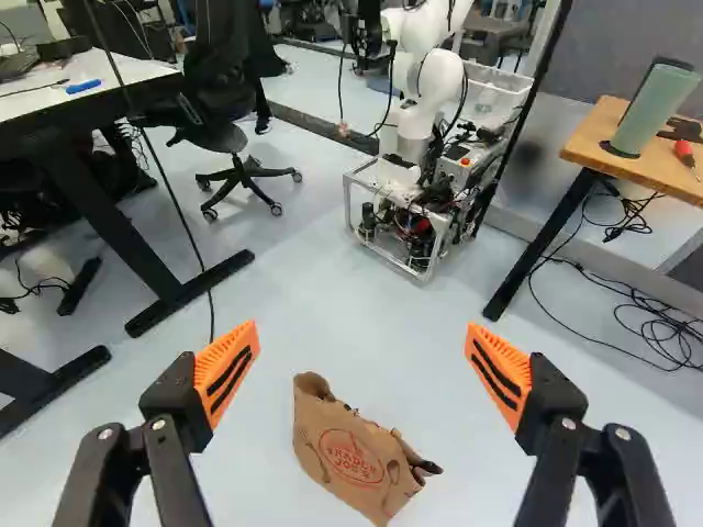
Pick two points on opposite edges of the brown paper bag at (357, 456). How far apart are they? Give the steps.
Physical size ≈ 33.0 cm
Edge pixels: (293, 410), (411, 496)
Apparent size = √((411 − 293)² + (496 − 410)²) = 146 px
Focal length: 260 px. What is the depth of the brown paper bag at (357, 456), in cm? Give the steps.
Distance from the camera = focal length × physical size / apparent size = 260 × 33.0 / 146 = 58.8 cm
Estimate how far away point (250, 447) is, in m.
0.814
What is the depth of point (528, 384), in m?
0.121
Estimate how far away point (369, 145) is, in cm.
219.5
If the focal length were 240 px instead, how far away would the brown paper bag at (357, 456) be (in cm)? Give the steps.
Distance from the camera = focal length × physical size / apparent size = 240 × 33.0 / 146 = 54.2 cm
